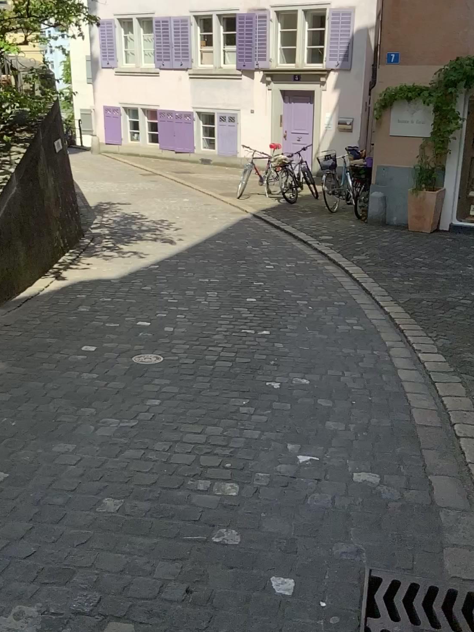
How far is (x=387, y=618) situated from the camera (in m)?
1.99

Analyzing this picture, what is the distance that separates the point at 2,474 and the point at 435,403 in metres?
2.18

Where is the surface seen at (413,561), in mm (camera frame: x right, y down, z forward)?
(572, 794, 2235)

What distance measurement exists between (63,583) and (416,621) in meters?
1.05

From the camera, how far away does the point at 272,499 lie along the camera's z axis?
2577mm

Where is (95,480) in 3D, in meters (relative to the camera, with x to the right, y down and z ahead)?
(-0.56, 0.65, 2.70)

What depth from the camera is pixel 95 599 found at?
2.01 metres

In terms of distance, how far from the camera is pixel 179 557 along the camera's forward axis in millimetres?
2220

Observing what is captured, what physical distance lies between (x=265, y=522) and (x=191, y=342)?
229cm

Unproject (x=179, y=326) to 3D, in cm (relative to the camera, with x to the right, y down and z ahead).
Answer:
(-42, 8, 499)

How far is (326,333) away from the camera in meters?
4.98

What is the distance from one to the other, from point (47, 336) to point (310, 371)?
1830mm

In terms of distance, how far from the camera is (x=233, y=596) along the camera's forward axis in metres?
2.04

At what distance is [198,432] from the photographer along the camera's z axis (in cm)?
317

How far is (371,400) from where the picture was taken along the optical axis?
3655mm

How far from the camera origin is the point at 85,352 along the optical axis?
14.2 feet

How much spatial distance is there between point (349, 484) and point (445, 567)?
0.58m
